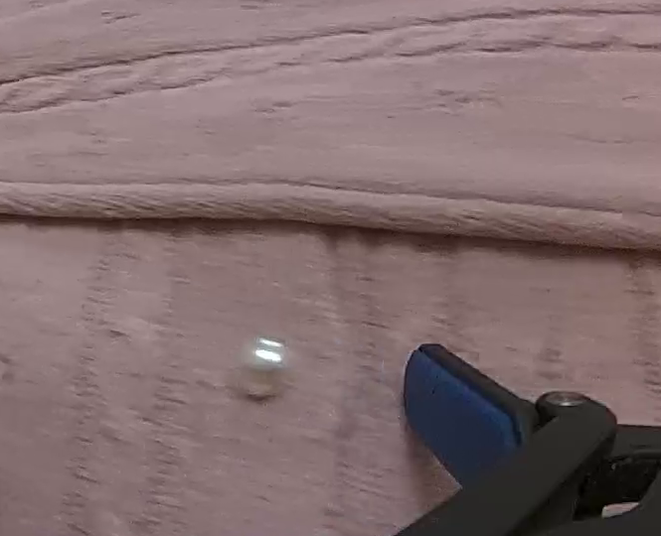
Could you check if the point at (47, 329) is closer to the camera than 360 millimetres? Yes.
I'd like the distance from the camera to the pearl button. 170 millimetres.
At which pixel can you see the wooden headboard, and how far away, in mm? No wooden headboard visible.
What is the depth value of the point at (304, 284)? 180 millimetres.
